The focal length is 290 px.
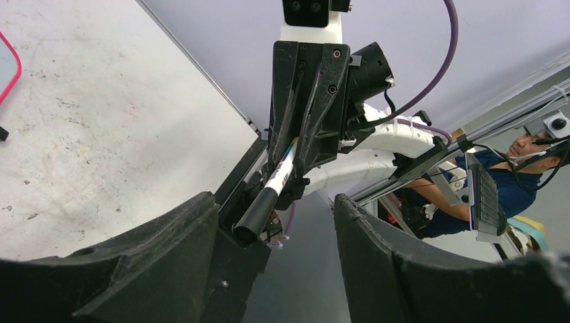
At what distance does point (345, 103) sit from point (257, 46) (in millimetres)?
564

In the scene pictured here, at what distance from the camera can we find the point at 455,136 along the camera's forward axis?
0.725m

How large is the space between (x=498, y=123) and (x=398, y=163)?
288mm

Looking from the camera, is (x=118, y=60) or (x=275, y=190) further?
(x=118, y=60)

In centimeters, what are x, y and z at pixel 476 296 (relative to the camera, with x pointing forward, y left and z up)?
(4.1, -2.8, -1.9)

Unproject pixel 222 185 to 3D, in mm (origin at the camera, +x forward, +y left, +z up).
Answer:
(599, 124, -41)

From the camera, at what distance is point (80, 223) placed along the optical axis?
372mm

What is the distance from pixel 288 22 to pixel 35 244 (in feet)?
1.206

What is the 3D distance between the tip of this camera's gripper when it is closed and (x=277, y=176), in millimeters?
30

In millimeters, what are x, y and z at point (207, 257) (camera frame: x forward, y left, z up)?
(129, 34, -41)

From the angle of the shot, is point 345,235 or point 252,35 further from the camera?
point 252,35

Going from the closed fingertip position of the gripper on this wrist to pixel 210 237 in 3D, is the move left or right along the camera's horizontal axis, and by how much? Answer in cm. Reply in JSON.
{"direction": "left", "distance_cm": 2.9}

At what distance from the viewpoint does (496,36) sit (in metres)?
0.634

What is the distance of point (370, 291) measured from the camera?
82 mm

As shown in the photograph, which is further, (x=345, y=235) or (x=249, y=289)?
(x=249, y=289)

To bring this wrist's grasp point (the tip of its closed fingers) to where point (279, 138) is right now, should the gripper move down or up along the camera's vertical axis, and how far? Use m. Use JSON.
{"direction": "up", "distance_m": 0.037}

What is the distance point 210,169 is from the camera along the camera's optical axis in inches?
23.50

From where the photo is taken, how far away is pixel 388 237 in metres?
0.086

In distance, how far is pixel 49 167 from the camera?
37.7 cm

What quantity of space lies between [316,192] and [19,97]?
693 mm

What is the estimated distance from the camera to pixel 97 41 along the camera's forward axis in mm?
542

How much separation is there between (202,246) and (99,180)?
0.378 metres

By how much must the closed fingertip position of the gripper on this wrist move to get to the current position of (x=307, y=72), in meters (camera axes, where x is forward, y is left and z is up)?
(0.113, -0.027, 0.101)

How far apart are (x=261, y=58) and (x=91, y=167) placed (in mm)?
504

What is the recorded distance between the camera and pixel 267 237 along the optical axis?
618 millimetres

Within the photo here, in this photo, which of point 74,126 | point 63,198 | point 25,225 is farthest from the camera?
point 74,126

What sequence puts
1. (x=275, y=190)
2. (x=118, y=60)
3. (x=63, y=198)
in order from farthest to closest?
(x=118, y=60) → (x=63, y=198) → (x=275, y=190)
